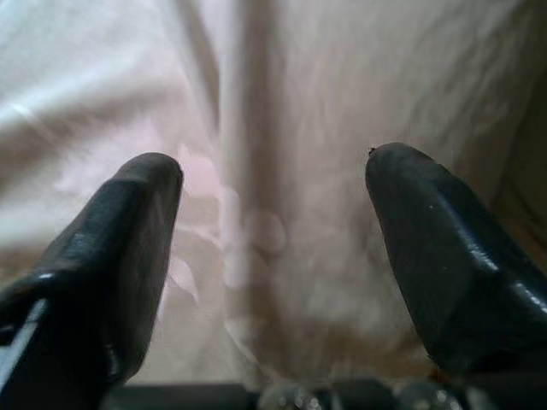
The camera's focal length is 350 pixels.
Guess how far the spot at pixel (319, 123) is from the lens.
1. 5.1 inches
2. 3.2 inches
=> 1
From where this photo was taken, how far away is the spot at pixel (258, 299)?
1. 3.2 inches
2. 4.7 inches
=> 2
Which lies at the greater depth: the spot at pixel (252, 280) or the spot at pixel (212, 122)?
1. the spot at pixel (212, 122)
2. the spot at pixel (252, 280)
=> 1
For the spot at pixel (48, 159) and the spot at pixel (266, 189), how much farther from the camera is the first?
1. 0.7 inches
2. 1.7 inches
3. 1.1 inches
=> 2
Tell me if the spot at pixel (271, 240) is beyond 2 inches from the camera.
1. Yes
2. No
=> 1
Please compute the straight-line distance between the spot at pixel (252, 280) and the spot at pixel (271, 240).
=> 0.6 inches
